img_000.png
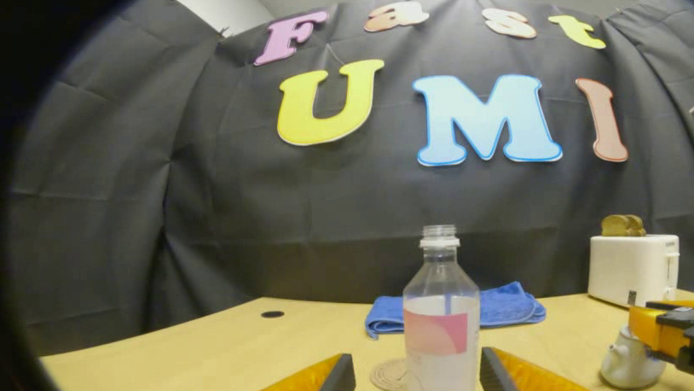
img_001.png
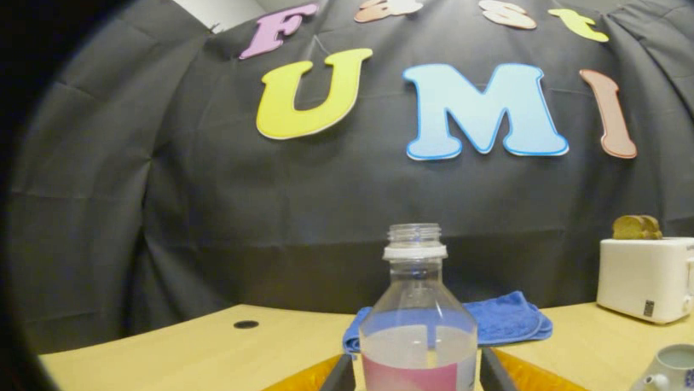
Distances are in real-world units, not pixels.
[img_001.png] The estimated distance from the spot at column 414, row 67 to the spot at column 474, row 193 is 39.4 centimeters.
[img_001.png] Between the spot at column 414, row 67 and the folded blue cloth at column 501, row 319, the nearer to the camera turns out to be the folded blue cloth at column 501, row 319.
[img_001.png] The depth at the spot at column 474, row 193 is 52.4 centimeters.
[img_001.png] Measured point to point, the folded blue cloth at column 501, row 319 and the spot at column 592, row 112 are 64.2 centimeters apart.
